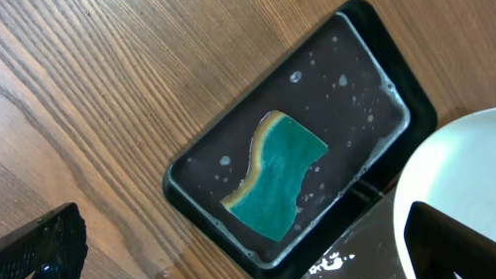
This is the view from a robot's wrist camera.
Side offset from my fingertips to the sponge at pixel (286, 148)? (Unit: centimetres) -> 4.3 right
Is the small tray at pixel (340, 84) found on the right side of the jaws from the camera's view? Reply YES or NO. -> YES.
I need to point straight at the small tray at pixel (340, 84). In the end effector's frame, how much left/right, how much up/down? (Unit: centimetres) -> 10.5 right / 6.3 down
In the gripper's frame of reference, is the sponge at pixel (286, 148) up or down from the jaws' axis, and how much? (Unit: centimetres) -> 11.9 down
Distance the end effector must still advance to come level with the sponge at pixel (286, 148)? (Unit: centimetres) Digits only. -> 21.7
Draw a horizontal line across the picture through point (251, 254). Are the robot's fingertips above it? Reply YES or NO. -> YES.
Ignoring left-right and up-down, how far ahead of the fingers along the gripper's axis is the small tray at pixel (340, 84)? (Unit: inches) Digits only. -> 10.2
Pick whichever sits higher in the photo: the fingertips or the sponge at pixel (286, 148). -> The sponge at pixel (286, 148).
